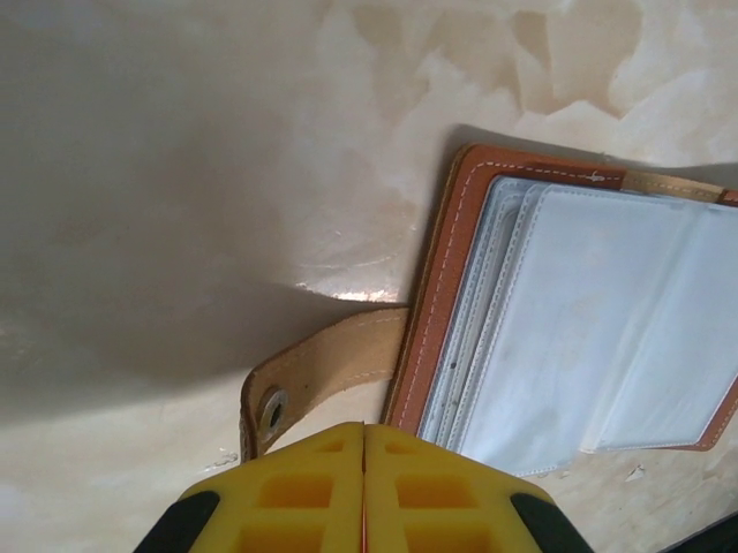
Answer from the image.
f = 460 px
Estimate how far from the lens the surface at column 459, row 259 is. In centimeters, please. About 10.9 cm from the camera.
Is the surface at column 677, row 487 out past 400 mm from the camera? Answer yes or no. no
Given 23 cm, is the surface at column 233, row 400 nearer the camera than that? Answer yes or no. yes
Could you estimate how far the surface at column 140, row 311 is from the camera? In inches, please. That's 3.4 in.
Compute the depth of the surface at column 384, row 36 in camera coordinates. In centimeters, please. Estimated at 8.5 cm.
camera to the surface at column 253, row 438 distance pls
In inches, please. That's 3.3 in.
